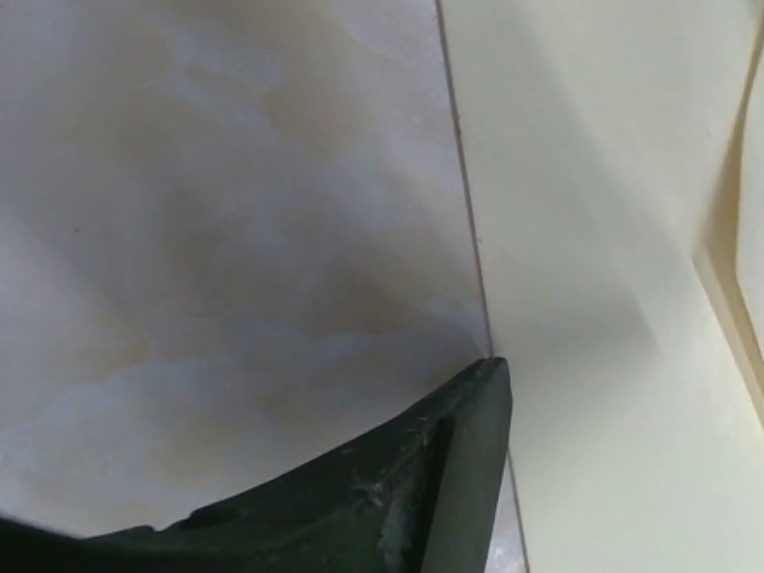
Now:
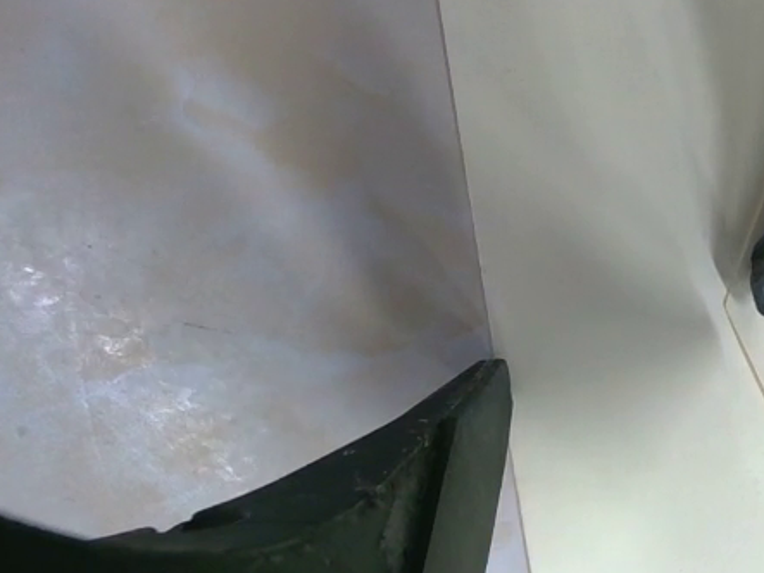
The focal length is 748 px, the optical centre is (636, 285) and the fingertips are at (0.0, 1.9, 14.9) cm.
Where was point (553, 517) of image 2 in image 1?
[547, 492]
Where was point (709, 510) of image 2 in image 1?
[689, 472]
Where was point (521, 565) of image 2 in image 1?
[518, 549]
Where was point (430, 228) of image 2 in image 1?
[429, 198]
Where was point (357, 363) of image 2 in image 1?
[358, 345]
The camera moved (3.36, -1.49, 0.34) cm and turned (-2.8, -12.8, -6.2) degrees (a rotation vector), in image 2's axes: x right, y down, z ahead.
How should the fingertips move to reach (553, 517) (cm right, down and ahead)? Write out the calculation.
In image 1: (547, 492)
Lens distortion: small
Without the rotation = (547, 492) rotated by (2.8, 12.8, 6.2) degrees = (695, 451)
Shift in x = 695 - 553 = 142 px
Pixels from centre = 695 - 636 = 59 px
Depth = (focal length * move right - pixels from centre * move ahead) / shift = (748 * 3.36 - 59 * 0.34) / 142 = (2513.28 - 20.06) / 142 = 2493.22 / 142 = 17.6 cm
Right of the camera = (x - centre x) * depth / focal length = (553 - 636) * 17.6 / 748 = -2.0 cm
Down from the camera = (y - centre y) * depth / focal length = (517 - 285) * 17.6 / 748 = 5.5 cm
From the fingertips = (right, down, depth) - fingertips = (-2.0, 5.5, 17.6) - (0.0, 1.9, 14.9) = (-2.0, 3.6, 2.7) cm
Would the fingertips close on that exact spot? no
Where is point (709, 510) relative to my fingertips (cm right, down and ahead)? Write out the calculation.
In image 1: (689, 472)
Lens distortion: small
Without the rotation = (689, 472) rotated by (2.8, 12.8, 6.2) degrees = (841, 454)
Shift in x = 841 - 709 = 132 px
Pixels from centre = 841 - 636 = 205 px
Depth = (focal length * move right - pixels from centre * move ahead) / shift = (748 * 3.36 - 205 * 0.34) / 132 = (2513.28 - 69.7) / 132 = 2443.58 / 132 = 18.5 cm
Right of the camera = (x - centre x) * depth / focal length = (709 - 636) * 18.5 / 748 = 1.8 cm
Down from the camera = (y - centre y) * depth / focal length = (510 - 285) * 18.5 / 748 = 5.6 cm
From the fingertips = (right, down, depth) - fingertips = (1.8, 5.6, 18.5) - (0.0, 1.9, 14.9) = (1.8, 3.7, 3.6) cm
Would the fingertips close on that exact spot? no
